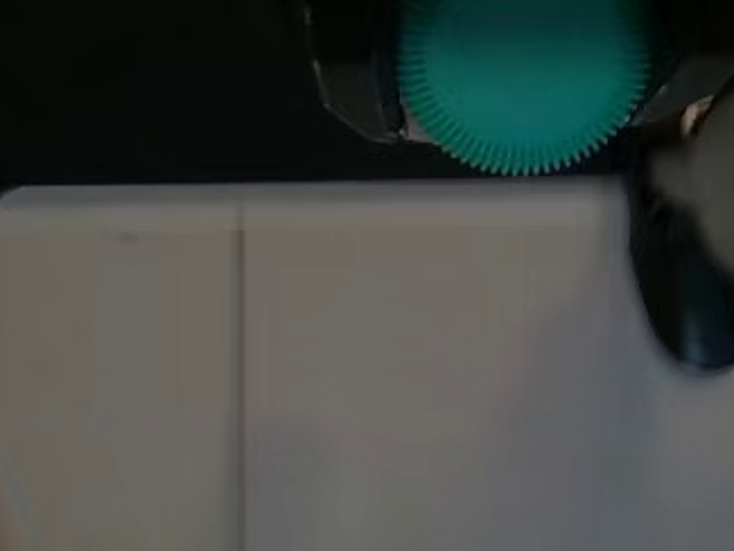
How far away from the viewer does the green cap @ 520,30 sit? 3.4 inches
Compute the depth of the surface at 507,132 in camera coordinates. 3.6 inches
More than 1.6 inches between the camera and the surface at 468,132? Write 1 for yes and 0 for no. 1
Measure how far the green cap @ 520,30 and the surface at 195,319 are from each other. 20.5 inches
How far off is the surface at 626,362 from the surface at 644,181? 4.7 inches
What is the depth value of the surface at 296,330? 23.3 inches
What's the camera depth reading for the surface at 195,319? 23.2 inches
